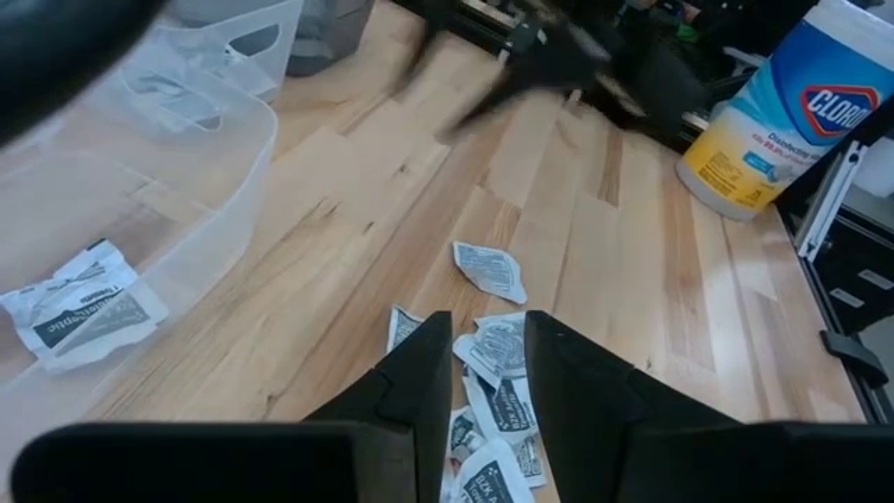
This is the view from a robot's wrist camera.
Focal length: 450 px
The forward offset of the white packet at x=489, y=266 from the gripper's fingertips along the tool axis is eight inches.
